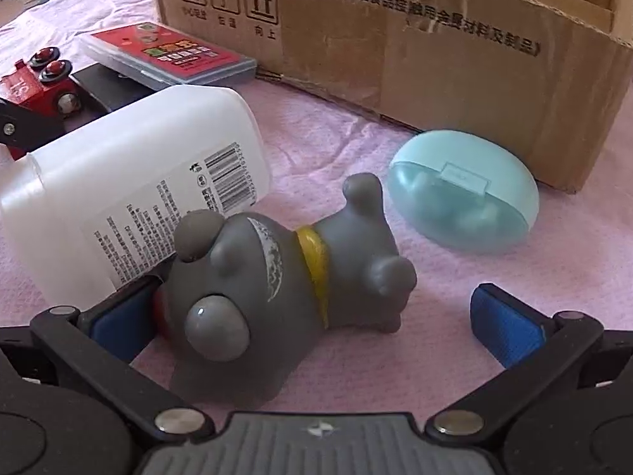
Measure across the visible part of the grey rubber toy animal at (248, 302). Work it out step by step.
True size ≈ 6.6 cm
Opposite edges: (158, 324), (412, 265)
Apparent size = √((412 - 158)² + (324 - 265)²) = 261 px
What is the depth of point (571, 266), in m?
0.16
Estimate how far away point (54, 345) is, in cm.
7.1
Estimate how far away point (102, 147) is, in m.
0.13
